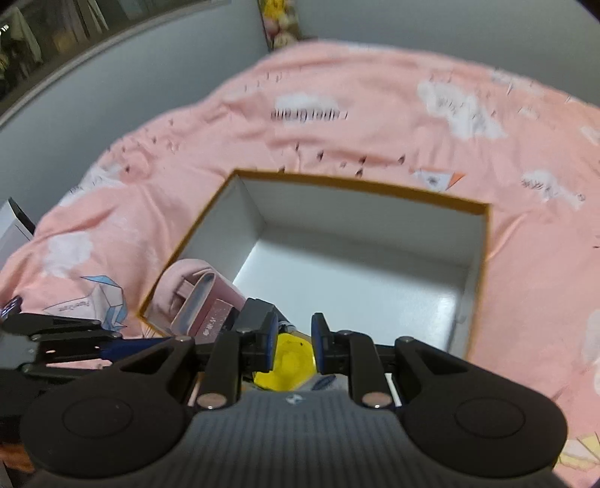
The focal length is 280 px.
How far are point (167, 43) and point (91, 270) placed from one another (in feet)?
5.140

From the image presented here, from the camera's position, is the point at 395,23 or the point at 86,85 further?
the point at 395,23

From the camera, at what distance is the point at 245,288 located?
375mm

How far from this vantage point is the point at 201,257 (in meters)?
0.327

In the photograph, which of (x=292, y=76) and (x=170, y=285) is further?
(x=292, y=76)

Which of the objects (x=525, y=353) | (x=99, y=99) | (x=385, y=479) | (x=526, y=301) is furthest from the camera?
(x=99, y=99)

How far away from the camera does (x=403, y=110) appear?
0.509 m

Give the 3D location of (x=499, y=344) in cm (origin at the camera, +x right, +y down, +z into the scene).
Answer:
(20.4, 9.1, 21.6)

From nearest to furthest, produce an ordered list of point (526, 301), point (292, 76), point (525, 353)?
1. point (525, 353)
2. point (526, 301)
3. point (292, 76)

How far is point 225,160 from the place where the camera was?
0.455 meters

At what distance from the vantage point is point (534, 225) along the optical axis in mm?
269

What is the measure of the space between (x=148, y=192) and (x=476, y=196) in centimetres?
50.6

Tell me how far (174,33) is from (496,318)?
73.74 inches

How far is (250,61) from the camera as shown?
1699mm

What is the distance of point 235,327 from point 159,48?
166.5 cm

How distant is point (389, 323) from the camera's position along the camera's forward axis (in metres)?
0.291

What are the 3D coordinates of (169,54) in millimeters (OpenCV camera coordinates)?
(-730, -1147, 1208)

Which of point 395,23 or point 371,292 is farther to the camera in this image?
point 395,23

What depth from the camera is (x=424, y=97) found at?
0.524 metres

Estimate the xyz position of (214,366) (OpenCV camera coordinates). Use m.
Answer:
(-0.023, 0.032, 0.073)

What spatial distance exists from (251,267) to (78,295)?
25.3 centimetres

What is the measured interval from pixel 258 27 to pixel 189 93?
0.795m

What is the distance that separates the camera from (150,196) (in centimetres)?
39.8
